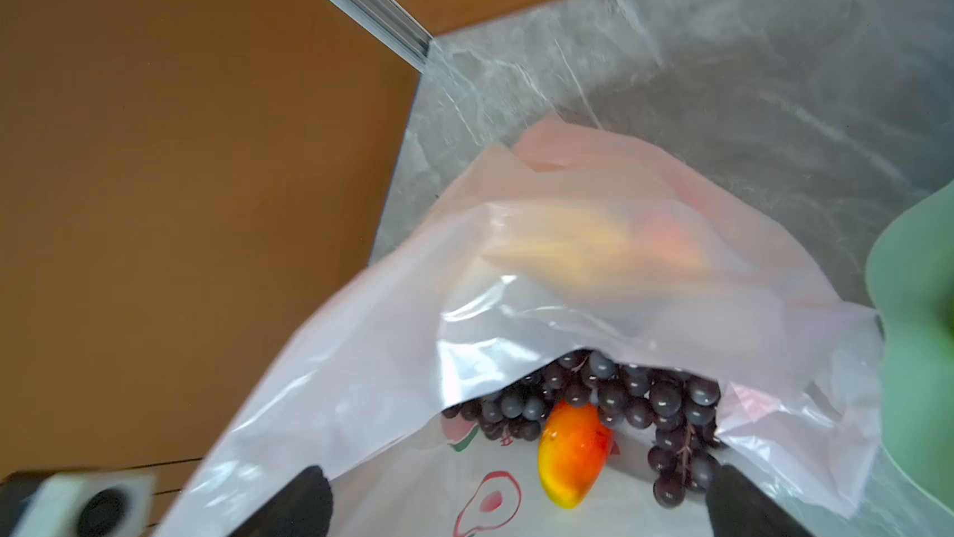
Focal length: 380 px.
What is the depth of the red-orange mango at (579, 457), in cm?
26.4
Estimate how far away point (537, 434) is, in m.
0.309
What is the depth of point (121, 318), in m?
0.419
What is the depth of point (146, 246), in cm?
42.4
